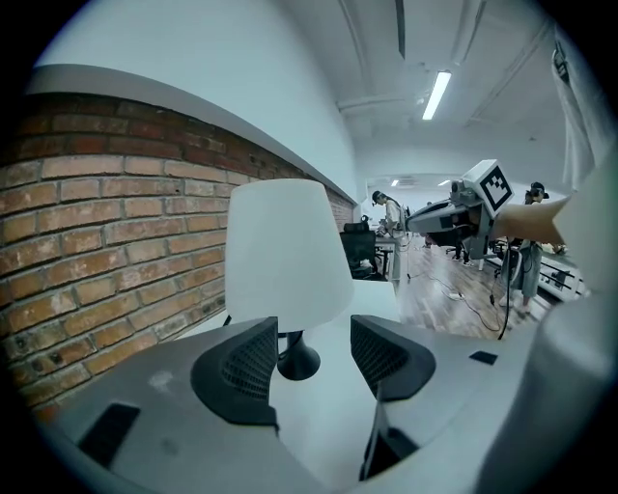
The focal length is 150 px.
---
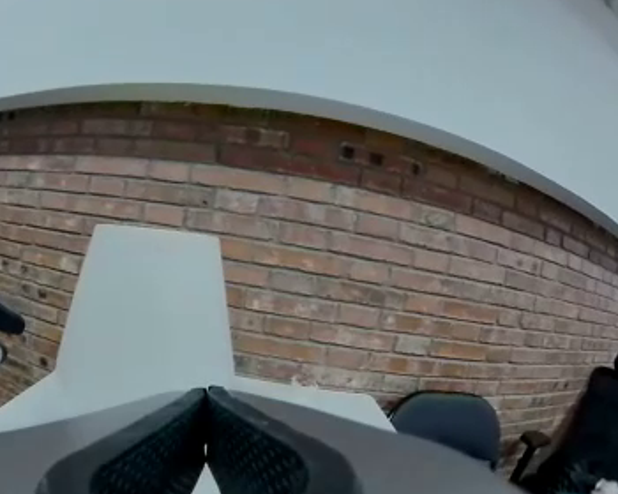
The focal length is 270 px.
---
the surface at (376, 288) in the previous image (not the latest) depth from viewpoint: 61 cm
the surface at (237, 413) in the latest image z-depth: 8 cm
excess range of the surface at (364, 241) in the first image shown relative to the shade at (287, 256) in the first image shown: 169 cm
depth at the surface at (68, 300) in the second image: 54 cm
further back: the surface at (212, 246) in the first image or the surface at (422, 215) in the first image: the surface at (212, 246) in the first image
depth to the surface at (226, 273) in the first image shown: 17 cm
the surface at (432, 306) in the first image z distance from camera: 143 cm
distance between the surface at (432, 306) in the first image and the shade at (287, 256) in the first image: 214 cm
